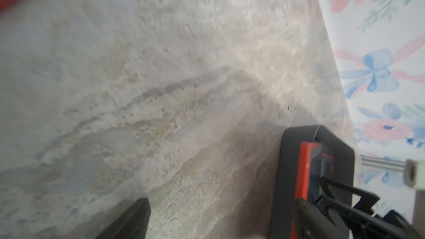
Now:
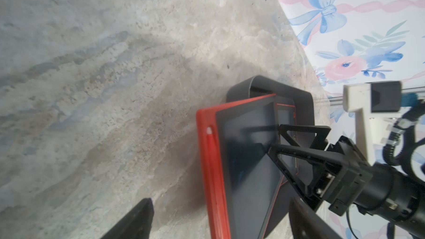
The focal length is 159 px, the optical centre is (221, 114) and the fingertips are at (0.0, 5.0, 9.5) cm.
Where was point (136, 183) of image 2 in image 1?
[205, 203]
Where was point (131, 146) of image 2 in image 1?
[210, 166]
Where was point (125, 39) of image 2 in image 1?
[226, 72]
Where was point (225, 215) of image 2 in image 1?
out of view
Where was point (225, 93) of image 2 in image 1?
[282, 132]
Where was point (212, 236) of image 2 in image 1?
out of view
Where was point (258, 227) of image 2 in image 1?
out of view
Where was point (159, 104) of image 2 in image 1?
[235, 132]
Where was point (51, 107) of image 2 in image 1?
[171, 119]
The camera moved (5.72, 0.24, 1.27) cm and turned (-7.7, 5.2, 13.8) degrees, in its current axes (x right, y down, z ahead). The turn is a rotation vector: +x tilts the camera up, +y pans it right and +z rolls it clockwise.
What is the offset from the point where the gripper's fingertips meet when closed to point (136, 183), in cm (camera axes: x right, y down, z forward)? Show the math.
Match in image 1: (205, 203)
Lens distortion: small
Corrected for the turn = (205, 203) rotated by (7.7, -5.2, -13.8) degrees = (210, 180)
Shift in x = 210 - 136 = 74 px
Pixels from centre = 210 - 221 = -11 px
Depth = (focal length * move right - pixels from centre * move ahead) / shift = (159 * 5.72 - (-11) * 1.27) / 74 = (909.48 - (-13.97)) / 74 = 923.45 / 74 = 12.5 cm
Right of the camera ≈ -6.7 cm
Down from the camera ≈ 5.1 cm
From the fingertips = (right, down, depth) - fingertips = (-6.7, 5.1, 12.5) - (0.0, 5.0, 9.5) = (-6.7, 0.1, 3.0) cm
Between the fingers? no
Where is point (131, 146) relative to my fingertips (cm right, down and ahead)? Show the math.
Match in image 1: (210, 166)
Lens distortion: small
Corrected for the turn = (210, 166) rotated by (7.7, -5.2, -13.8) degrees = (206, 146)
Shift in x = 206 - 131 = 75 px
Pixels from centre = 206 - 221 = -15 px
Depth = (focal length * move right - pixels from centre * move ahead) / shift = (159 * 5.72 - (-15) * 1.27) / 75 = (909.48 - (-19.05)) / 75 = 928.53 / 75 = 12.4 cm
Right of the camera ≈ -7.1 cm
Down from the camera ≈ 2.3 cm
From the fingertips = (right, down, depth) - fingertips = (-7.1, 2.3, 12.4) - (0.0, 5.0, 9.5) = (-7.1, -2.7, 2.9) cm
Between the fingers? no
